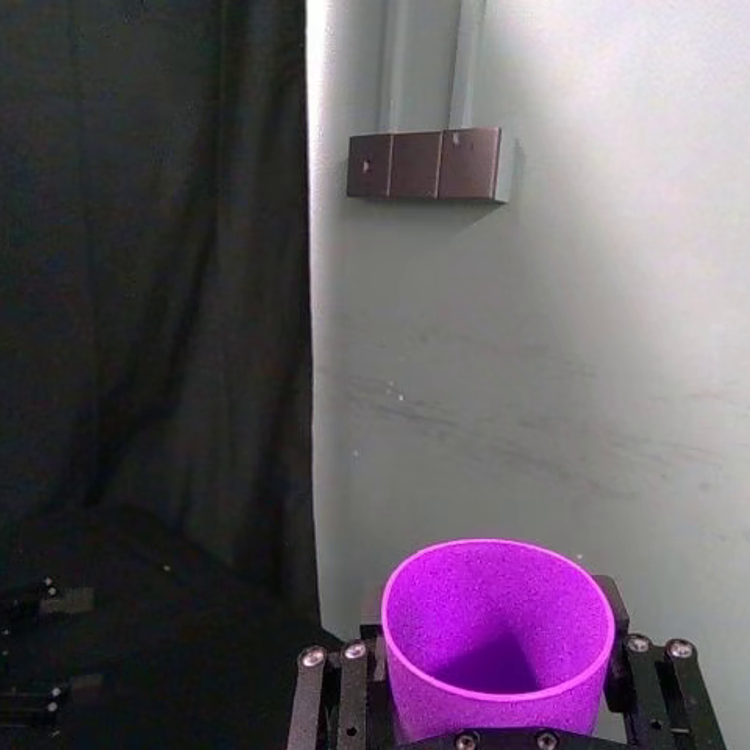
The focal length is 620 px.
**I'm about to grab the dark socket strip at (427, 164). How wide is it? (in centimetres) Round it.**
around 9 cm

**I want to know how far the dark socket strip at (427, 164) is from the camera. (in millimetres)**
around 835 mm

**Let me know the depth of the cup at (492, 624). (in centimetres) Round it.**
around 16 cm

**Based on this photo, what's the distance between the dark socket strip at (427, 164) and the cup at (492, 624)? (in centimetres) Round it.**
around 76 cm

